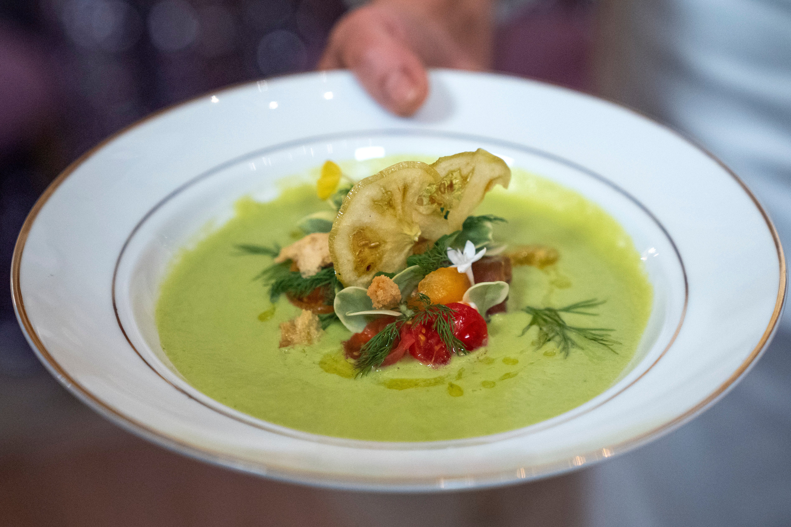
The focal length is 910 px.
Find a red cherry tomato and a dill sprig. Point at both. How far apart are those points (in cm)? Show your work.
Red cherry tomato: pixel (461, 331), depth ≈ 27.4 cm
Dill sprig: pixel (394, 332), depth ≈ 27.1 cm
Offset in the image plane ≈ 2.0 cm
Depth offset = 27.4 - 27.1 = 0.3 cm
Total distance = √(offset in the image plane² + depth offset²) = √(2.0² + 0.3²) = 2.0 cm
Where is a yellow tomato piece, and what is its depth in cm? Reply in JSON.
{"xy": [444, 285], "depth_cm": 28.1}
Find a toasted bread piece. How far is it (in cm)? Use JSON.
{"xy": [308, 254], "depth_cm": 29.9}
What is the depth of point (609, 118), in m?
0.35
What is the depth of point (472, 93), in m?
0.37
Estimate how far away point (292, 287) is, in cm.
30.1
